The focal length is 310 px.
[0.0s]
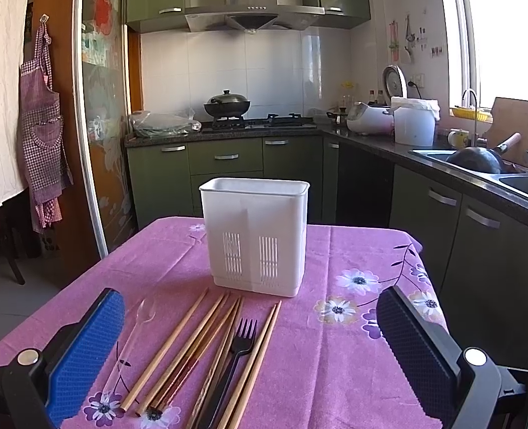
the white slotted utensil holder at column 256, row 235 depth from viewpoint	0.408 m
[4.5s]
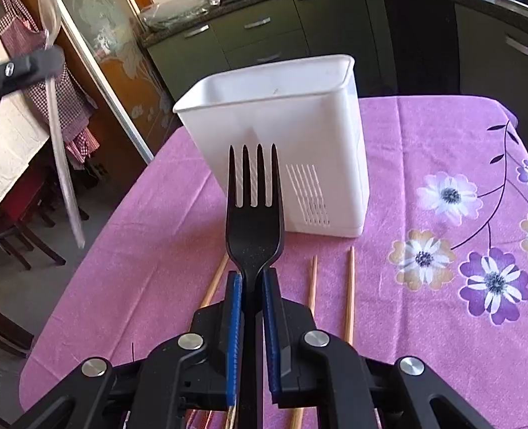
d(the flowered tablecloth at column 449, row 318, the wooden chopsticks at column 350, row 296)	0.089 m
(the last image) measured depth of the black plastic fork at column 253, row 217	0.146 m
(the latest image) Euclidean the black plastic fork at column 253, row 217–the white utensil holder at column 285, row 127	0.090 m
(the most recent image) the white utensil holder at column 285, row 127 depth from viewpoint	0.209 m
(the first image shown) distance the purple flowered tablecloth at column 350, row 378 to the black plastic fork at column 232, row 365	0.129 m
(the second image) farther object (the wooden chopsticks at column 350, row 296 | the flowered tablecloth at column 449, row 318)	The wooden chopsticks
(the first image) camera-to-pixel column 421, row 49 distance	1.497 m
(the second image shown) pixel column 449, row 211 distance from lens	0.268 m
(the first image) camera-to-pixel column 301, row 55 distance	2.254 m
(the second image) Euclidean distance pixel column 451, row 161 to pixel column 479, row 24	0.644 m
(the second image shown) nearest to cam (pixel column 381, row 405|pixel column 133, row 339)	Pixel column 381, row 405
